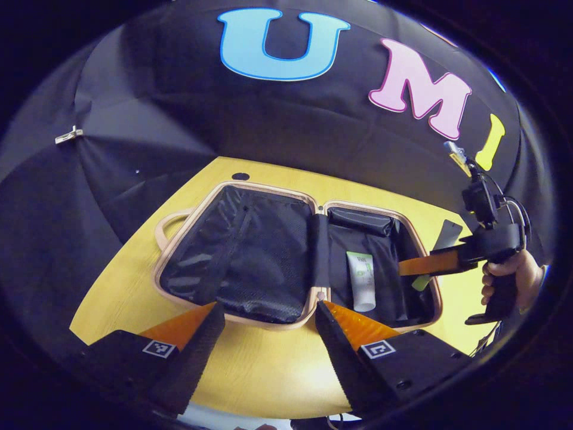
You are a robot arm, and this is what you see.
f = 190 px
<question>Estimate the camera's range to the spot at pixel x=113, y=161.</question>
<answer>~38.9 cm</answer>
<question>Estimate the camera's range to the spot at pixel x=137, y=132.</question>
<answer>~41.2 cm</answer>
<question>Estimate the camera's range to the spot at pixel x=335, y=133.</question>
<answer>~50.2 cm</answer>
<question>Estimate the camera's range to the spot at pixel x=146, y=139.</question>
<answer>~44.8 cm</answer>
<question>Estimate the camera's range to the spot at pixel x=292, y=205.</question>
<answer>~41.7 cm</answer>
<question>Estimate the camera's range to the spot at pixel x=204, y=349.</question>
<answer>~7.7 cm</answer>
